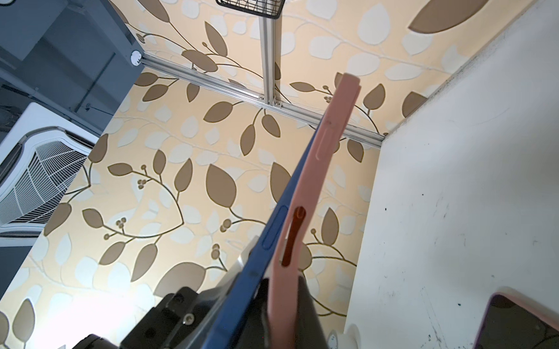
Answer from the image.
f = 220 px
(1) Can you tell if the ceiling air-conditioner near (x=32, y=178) is more than 600 millimeters away from the camera?
Solution: yes
(2) What's the depth to pixel (x=148, y=207)? Use mm. No need to be exact. Digits only.
Solution: 716
(3) Is it the case that pixel (x=25, y=156) lies farther from the camera than pixel (x=278, y=151)?
Solution: yes
(4) Estimate depth: pixel (x=258, y=82). Use mm. No need to be exact. Digits only.
Solution: 745
(5) Is pixel (x=35, y=204) nearer to the camera than pixel (x=498, y=6), or the other way round?
Solution: pixel (x=498, y=6)
(6) What distance separates pixel (x=278, y=292) from the camera? Use mm. No need to be exact. Digits only.
Solution: 74
(7) Could you tell me how far apart the ceiling air-conditioner near (x=32, y=178) and pixel (x=25, y=156) really are? Use mm. No need to be exact. Digits only.
Solution: 168
